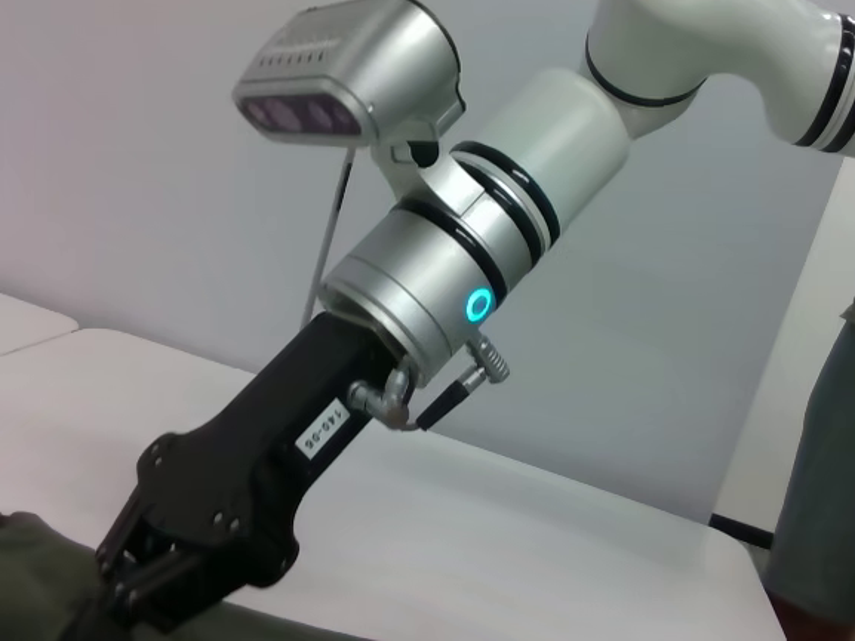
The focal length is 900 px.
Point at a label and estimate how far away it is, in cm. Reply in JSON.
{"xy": [334, 415], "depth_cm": 35.3}
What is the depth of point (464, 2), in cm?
73.0
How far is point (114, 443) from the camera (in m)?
0.58
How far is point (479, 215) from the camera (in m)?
0.37
